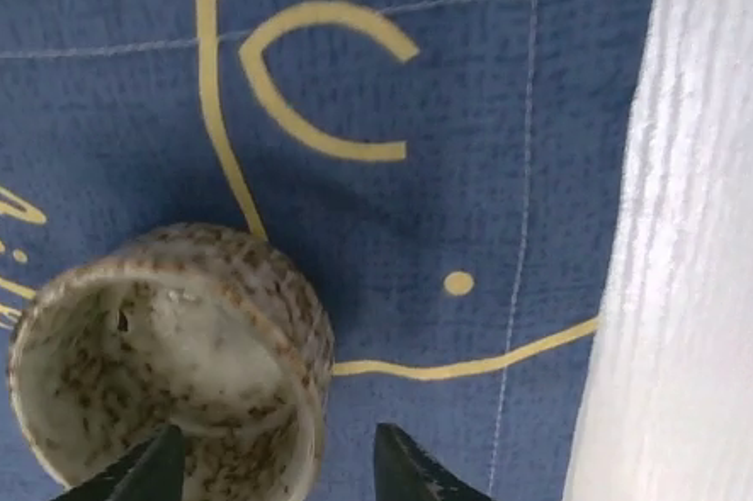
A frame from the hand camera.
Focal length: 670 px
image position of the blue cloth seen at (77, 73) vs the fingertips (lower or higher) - higher
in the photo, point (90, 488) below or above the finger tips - below
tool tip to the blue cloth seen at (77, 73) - 9 cm
